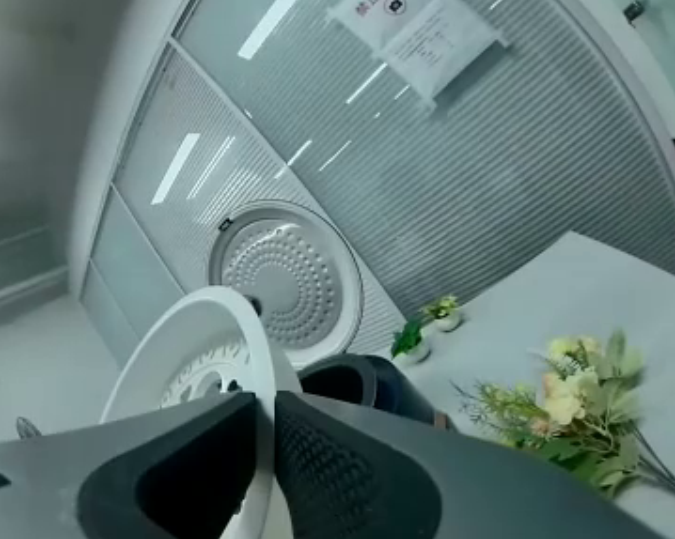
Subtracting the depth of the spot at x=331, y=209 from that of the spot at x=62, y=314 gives 124.0 centimetres.
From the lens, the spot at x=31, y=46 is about 87.8 centimetres away.
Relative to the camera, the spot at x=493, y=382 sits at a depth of 45.3 centimetres.
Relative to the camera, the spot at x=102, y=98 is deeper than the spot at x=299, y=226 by 83.3 centimetres.
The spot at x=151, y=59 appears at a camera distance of 102.2 centimetres.
